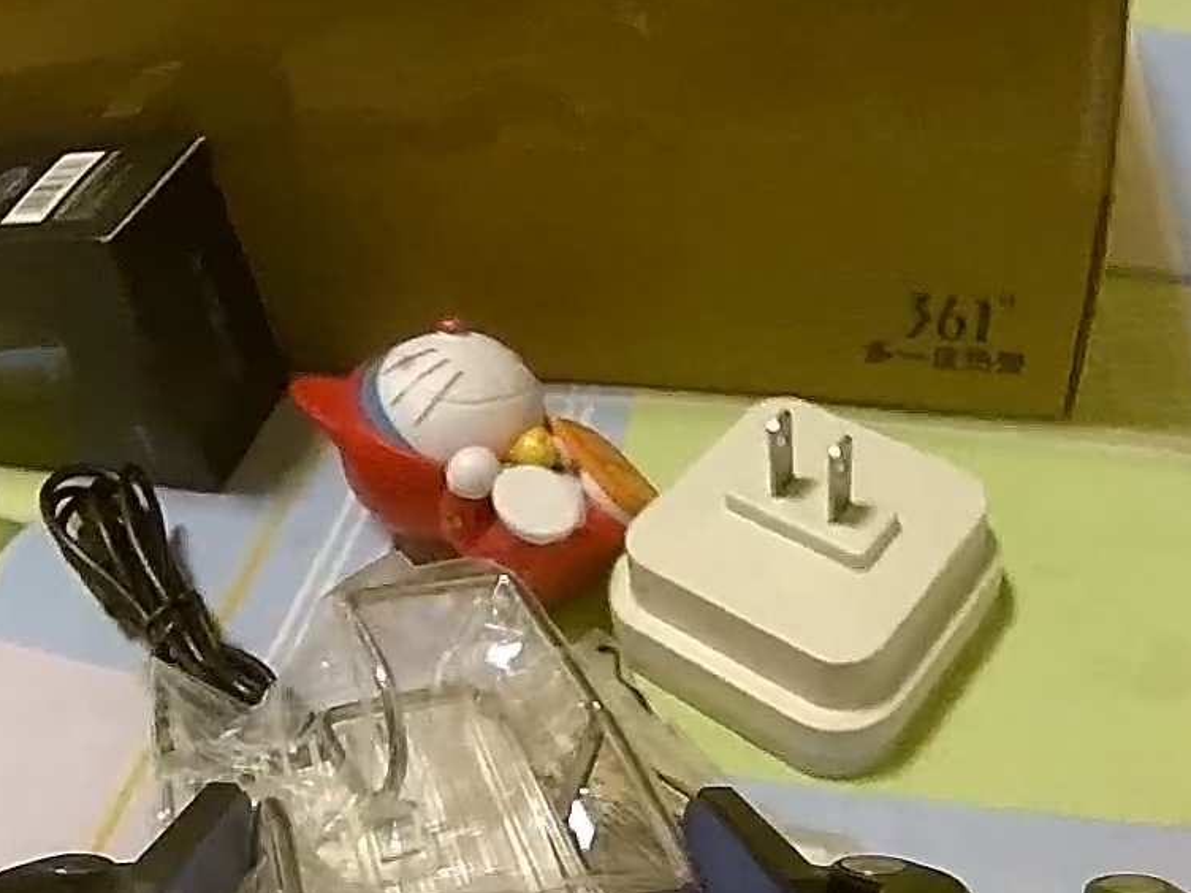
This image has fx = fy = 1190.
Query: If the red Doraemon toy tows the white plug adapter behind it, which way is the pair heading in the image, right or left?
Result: Left.
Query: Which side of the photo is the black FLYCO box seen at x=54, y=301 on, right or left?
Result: Left.
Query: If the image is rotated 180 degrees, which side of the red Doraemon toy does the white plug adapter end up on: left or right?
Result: Left.
